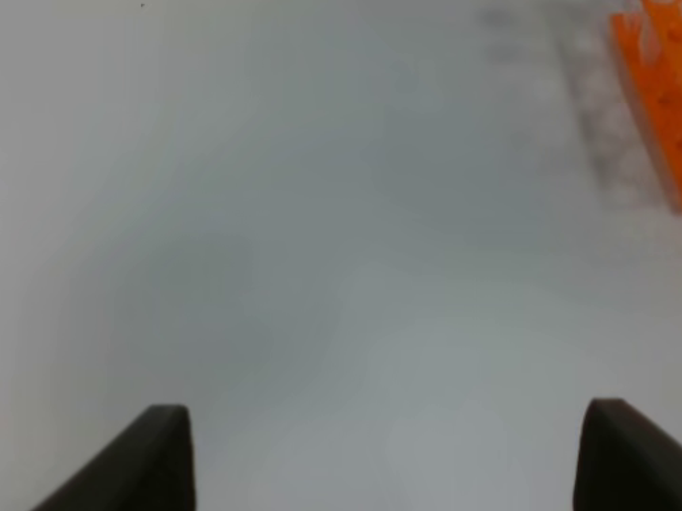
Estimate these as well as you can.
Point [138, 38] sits 49.6 centimeters from the camera.
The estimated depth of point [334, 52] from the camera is 47.2 centimeters.
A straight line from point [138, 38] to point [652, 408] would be 35.5 centimeters long.
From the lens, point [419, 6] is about 49.3 centimeters away.
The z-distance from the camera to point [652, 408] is 31.1 centimeters.
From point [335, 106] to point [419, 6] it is 10.0 centimeters.
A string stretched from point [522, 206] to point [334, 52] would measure 15.7 centimeters.
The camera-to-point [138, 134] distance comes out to 44.0 centimeters.
